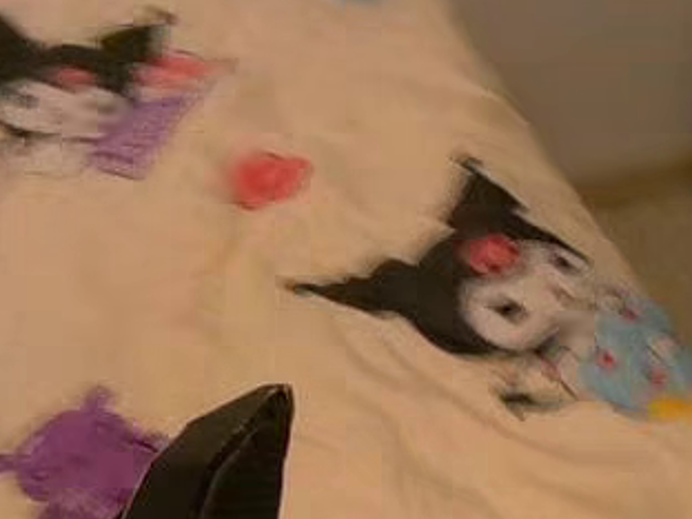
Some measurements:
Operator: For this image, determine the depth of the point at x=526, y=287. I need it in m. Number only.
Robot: 0.656
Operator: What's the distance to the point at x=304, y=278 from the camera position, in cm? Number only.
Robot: 70.9
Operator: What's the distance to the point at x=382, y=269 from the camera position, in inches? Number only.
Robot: 27.5
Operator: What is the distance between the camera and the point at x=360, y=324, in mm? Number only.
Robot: 656
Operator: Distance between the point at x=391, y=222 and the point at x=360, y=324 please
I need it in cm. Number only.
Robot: 11.6
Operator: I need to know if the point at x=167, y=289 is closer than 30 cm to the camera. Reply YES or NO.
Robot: NO
